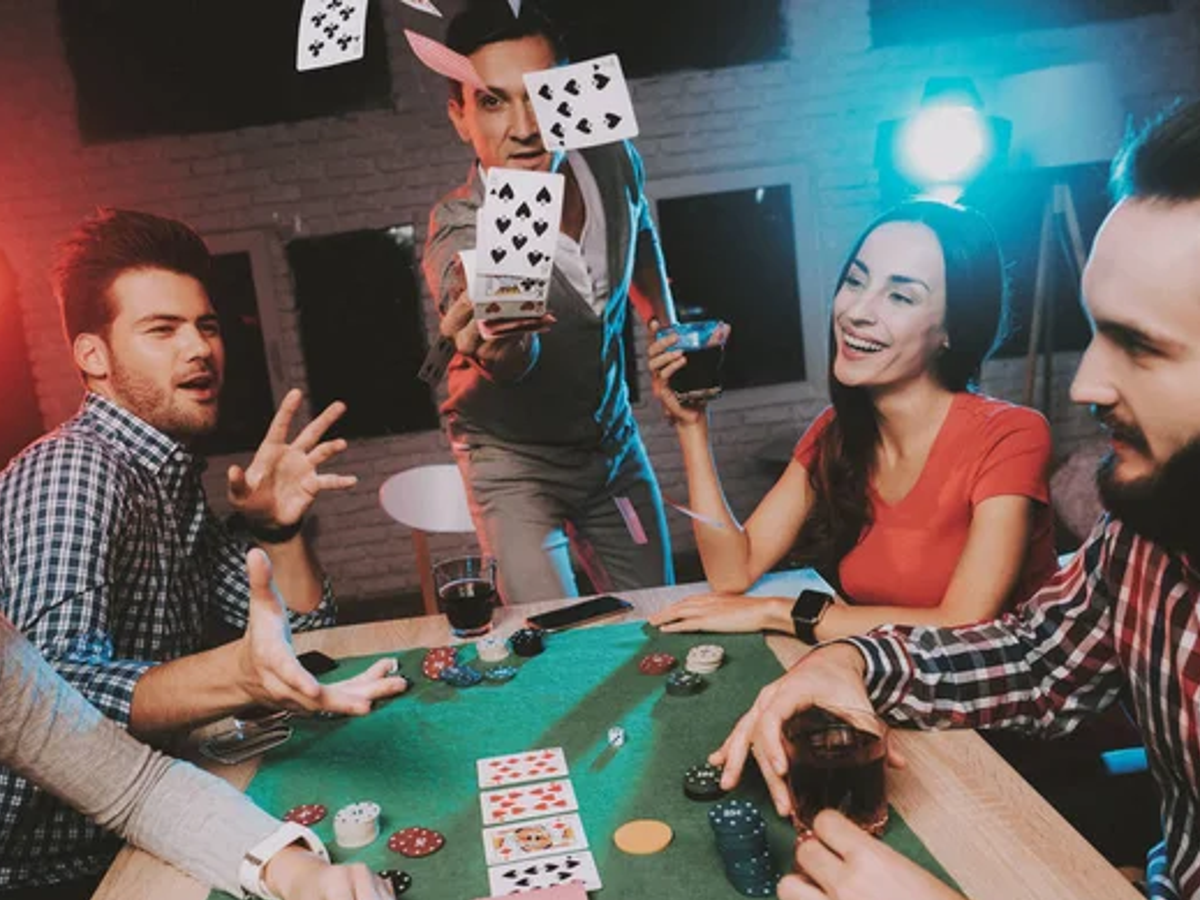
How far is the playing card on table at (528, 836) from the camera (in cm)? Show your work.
Endpoints: (483, 848), (584, 830)
Actual size ≈ 11.8 cm
Size in the image = √((584 − 483)² + (848 − 830)²) = 103 px
Focal length ≈ 1040 px
Distance = focal length × actual size / size in the image = 1040 × 11.8 / 103 = 119.1 cm
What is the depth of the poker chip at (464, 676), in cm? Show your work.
Endpoints: (440, 676), (483, 676)
Actual size ≈ 6.9 cm
Size in the image = 483 − 440 = 43 px
Distance = focal length × actual size / size in the image = 1040 × 6.9 / 43 = 166.9 cm
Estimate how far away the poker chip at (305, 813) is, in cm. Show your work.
Endpoints: (283, 817), (327, 813)
Actual size ≈ 5.6 cm
Size in the image = √((327 − 283)² + (817 − 813)²) = 44 px
Distance = focal length × actual size / size in the image = 1040 × 5.6 / 44 = 132.4 cm
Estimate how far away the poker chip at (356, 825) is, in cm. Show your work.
Endpoints: (356, 802), (356, 849)
Actual size ≈ 5.5 cm
Size in the image = 849 − 802 = 47 px
Distance = focal length × actual size / size in the image = 1040 × 5.5 / 47 = 121.7 cm
